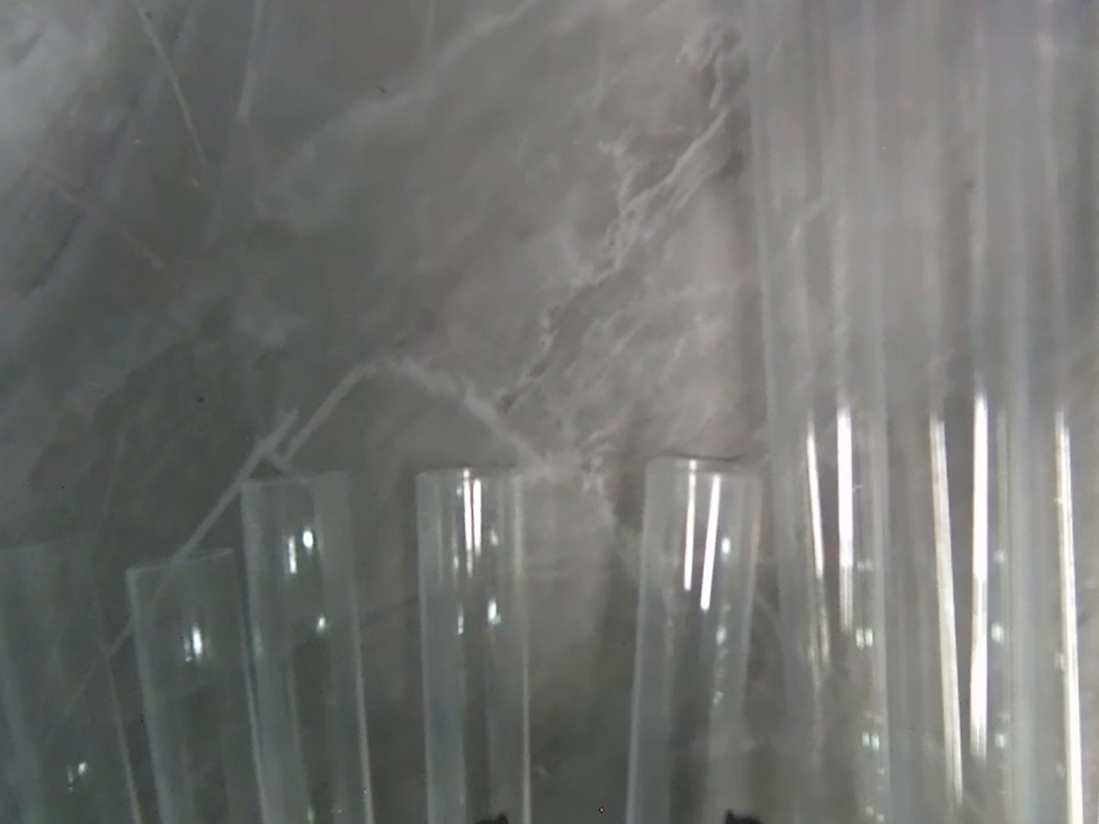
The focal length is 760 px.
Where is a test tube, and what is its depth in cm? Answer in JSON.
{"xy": [703, 499], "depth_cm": 10.7}
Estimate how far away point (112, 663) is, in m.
0.132
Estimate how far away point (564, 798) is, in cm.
11.4
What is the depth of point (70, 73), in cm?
12.8
